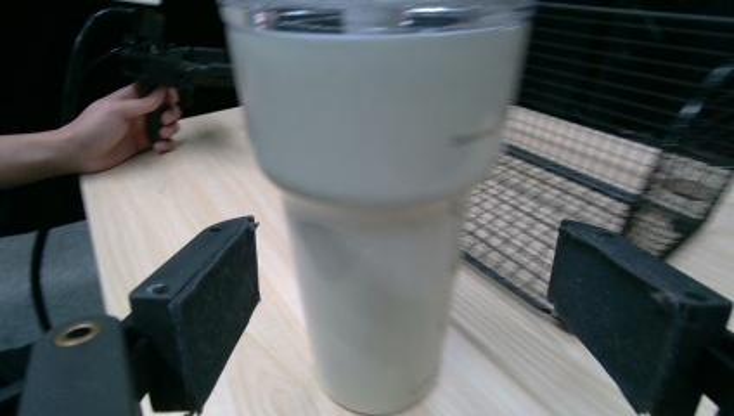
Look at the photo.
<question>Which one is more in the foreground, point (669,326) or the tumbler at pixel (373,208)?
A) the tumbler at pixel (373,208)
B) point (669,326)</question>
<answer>B</answer>
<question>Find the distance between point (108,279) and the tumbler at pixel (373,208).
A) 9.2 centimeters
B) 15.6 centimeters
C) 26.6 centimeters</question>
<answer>C</answer>
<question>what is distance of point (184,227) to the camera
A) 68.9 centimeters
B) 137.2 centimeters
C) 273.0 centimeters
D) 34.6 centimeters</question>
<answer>D</answer>
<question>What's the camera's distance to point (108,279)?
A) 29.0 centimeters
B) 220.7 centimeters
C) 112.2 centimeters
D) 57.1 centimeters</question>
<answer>A</answer>
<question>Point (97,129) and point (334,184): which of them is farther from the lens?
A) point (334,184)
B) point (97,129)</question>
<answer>B</answer>
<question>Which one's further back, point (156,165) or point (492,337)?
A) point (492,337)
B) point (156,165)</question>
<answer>B</answer>
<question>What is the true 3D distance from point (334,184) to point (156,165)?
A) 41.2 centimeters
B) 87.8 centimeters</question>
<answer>A</answer>
